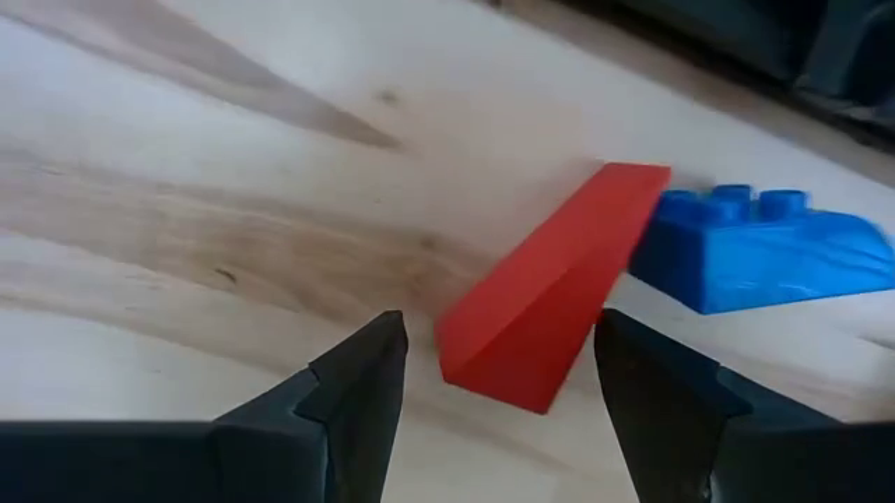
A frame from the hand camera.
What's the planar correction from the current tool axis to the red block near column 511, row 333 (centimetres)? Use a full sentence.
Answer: Relative to where the gripper currently aims, the red block near column 511, row 333 lies 0.1 cm to the right and 0.8 cm up.
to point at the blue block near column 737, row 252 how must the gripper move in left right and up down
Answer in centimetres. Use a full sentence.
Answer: Pointing the fingers straight at the blue block near column 737, row 252 calls for a shift of 4.7 cm to the right and 2.4 cm up.
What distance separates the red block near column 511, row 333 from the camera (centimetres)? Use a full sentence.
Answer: The red block near column 511, row 333 is at a depth of 9.4 cm.
